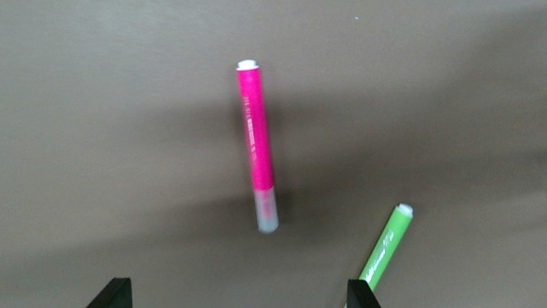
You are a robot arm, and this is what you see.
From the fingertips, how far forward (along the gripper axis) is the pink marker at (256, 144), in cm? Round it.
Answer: 11 centimeters from the fingertips.
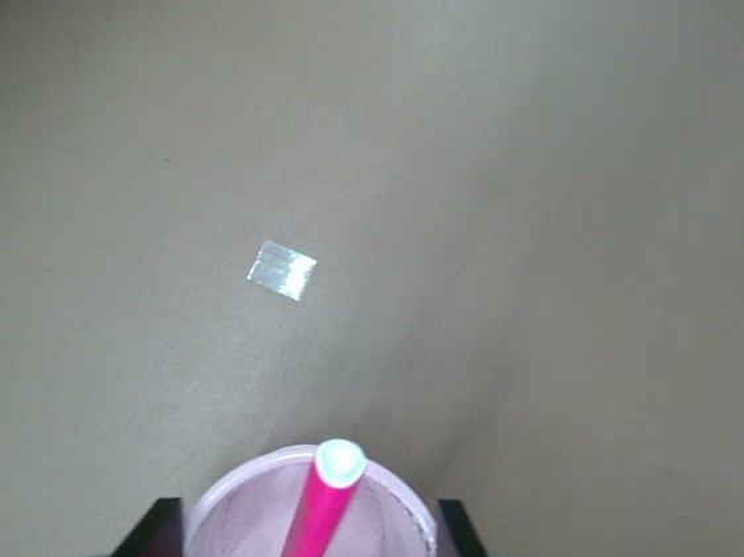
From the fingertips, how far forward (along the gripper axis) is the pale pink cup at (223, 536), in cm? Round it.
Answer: 4 centimeters from the fingertips.
